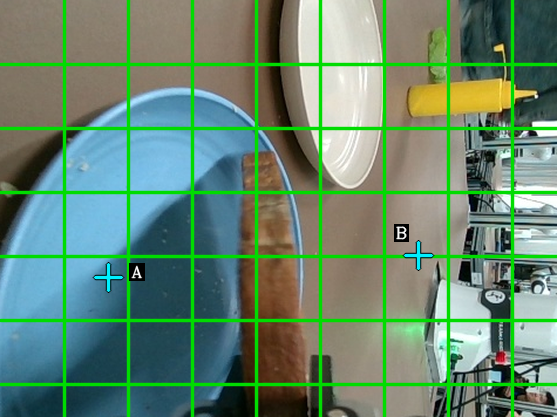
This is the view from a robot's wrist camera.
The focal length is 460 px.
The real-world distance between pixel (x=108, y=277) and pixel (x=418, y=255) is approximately 680 mm.
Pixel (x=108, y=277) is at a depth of 194 mm.
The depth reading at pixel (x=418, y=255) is 792 mm.
